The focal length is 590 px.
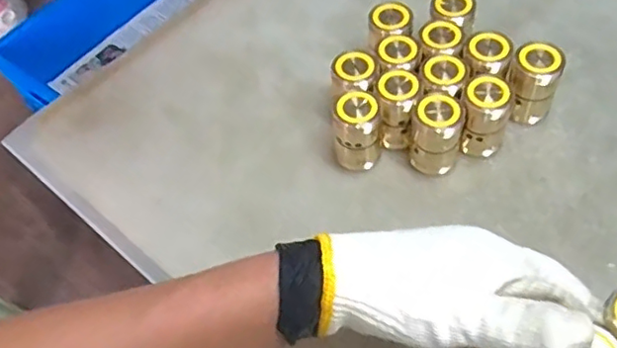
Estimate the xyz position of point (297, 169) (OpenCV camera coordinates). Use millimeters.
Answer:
(-10, -4, 506)

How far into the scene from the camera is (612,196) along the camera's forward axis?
465 mm

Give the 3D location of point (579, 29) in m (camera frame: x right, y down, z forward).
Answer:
(0.253, -0.135, 0.551)

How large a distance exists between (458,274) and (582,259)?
6.35 inches

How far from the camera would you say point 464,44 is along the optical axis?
0.48 m

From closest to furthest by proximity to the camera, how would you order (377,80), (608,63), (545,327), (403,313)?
(545,327), (403,313), (377,80), (608,63)

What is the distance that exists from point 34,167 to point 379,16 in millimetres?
347

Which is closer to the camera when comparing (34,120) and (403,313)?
(403,313)

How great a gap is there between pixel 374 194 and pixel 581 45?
242 mm

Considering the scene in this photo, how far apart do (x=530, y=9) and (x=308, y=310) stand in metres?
0.41

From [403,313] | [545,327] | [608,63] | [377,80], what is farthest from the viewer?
[608,63]

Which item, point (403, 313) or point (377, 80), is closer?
point (403, 313)

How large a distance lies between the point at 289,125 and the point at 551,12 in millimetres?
276

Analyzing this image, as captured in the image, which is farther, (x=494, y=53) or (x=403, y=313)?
(x=494, y=53)

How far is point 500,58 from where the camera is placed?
18.74 inches

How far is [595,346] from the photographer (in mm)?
340

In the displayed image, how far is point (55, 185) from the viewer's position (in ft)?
1.78

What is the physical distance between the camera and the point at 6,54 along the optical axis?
0.92 metres

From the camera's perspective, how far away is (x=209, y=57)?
22.58 inches

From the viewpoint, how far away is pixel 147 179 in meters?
0.51

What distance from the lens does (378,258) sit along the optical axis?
0.33 m

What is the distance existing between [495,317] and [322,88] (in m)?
0.31

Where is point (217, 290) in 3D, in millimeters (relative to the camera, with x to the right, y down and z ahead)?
(-49, 62, 317)
